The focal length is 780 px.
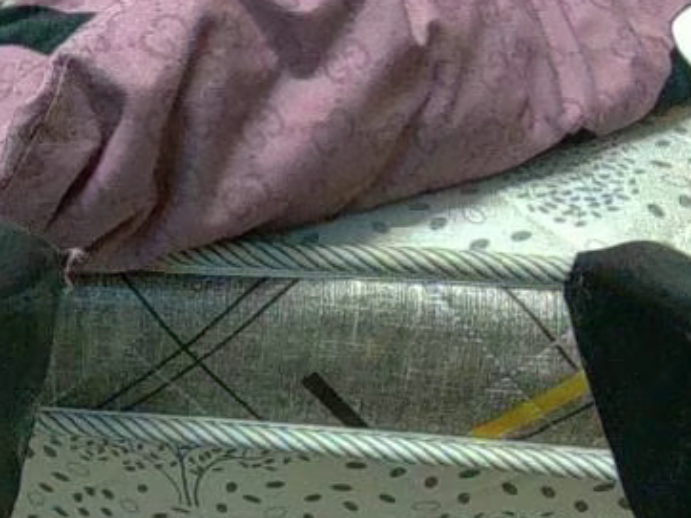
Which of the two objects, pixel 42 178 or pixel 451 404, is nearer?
pixel 42 178

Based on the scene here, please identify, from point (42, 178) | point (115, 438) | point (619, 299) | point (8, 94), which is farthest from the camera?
point (115, 438)

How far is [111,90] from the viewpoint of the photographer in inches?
8.63

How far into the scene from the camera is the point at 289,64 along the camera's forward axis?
260mm

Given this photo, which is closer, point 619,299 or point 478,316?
point 619,299

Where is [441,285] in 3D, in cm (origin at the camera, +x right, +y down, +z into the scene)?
(3.5, 0.9, 29.5)

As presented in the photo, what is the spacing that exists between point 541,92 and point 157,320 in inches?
7.05

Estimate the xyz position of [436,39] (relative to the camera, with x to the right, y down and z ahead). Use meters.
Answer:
(0.032, -0.078, 0.279)

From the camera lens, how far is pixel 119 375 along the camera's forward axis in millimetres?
300

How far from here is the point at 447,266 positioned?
29.6 centimetres

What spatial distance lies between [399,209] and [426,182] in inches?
0.62

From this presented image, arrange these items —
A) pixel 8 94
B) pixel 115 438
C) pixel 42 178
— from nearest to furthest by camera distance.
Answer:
pixel 42 178 < pixel 8 94 < pixel 115 438

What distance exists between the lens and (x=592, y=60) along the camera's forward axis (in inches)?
13.77

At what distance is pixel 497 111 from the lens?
30.7 centimetres

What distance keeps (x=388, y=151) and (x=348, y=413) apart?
0.102 m

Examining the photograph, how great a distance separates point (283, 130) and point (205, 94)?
1.27 inches

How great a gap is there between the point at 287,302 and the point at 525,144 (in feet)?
0.391

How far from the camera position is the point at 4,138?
8.36 inches

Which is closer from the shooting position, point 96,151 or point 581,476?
point 96,151

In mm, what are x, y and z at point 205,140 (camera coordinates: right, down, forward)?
(-45, -38, 244)

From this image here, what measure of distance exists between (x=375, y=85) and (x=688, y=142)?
7.18 inches

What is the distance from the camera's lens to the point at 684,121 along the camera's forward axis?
388mm

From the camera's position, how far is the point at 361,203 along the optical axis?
30.1 centimetres
